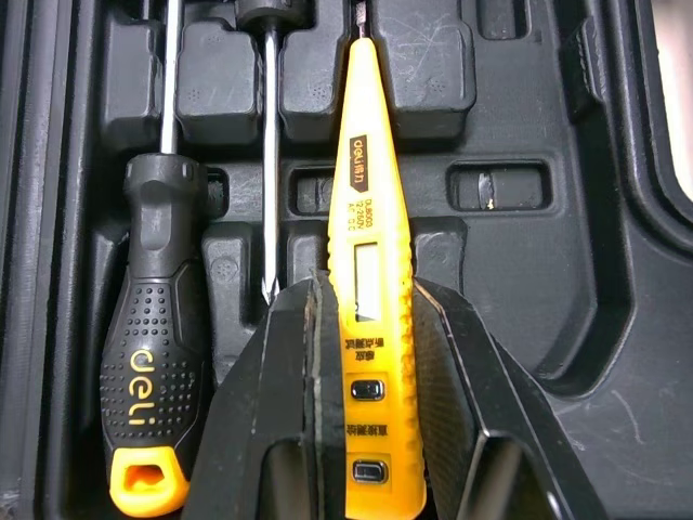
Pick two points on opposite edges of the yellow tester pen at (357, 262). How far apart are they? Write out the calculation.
Physical span ≈ 1.9 cm
Endpoints: (329, 264), (410, 259)
Span in the image = √((410 − 329)² + (264 − 259)²) = 81 px
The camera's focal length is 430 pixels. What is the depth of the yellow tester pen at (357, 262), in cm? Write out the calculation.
Depth = focal length × physical span ÷ span in the image = 430 × 1.9 ÷ 81 = 10.1 cm
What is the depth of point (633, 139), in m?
0.095
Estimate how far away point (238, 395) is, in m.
0.062
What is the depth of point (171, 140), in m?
0.109
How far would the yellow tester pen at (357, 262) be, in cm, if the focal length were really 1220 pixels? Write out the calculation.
Depth = focal length × physical span ÷ span in the image = 1220 × 1.9 ÷ 81 = 28.6 cm
